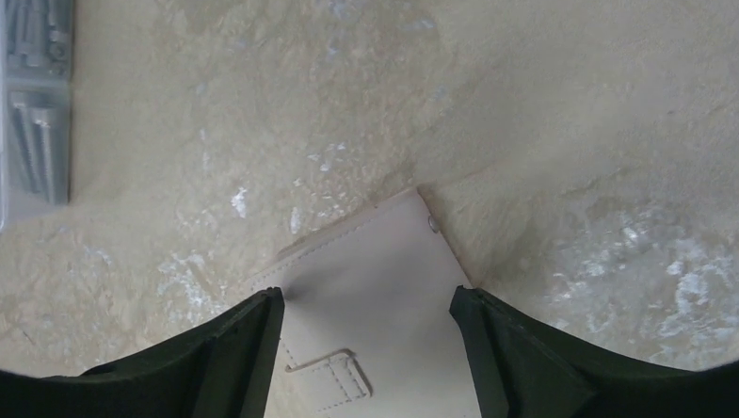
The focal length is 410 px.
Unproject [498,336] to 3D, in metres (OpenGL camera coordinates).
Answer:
(0.033, -0.033, -0.105)

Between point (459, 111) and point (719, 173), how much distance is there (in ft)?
0.289

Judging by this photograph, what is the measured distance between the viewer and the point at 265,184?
17.7 cm

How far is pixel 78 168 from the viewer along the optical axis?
0.203m

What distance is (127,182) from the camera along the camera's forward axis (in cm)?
19.7

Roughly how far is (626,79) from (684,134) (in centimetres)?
2.6

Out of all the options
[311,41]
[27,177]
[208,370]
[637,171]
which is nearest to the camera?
[208,370]

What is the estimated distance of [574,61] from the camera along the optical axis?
137mm

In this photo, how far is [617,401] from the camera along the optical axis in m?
0.054

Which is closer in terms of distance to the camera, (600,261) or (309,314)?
(600,261)

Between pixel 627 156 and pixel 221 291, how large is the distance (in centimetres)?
17.8

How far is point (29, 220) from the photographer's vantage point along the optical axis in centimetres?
22.0

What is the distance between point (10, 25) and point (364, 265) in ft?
0.549

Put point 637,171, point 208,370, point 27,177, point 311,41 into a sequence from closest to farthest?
point 208,370 < point 637,171 < point 311,41 < point 27,177

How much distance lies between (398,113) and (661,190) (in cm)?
9.6

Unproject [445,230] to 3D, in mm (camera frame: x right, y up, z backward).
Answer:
(30, -8, -160)

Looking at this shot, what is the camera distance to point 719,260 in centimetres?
13.7

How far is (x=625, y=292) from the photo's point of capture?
147 mm

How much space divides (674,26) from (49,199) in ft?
0.878

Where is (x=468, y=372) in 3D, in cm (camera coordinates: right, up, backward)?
(4.1, -6.7, -16.7)

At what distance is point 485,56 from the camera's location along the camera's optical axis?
14.4 cm

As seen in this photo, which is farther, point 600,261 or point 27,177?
point 27,177

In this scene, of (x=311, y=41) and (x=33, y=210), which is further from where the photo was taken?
(x=33, y=210)
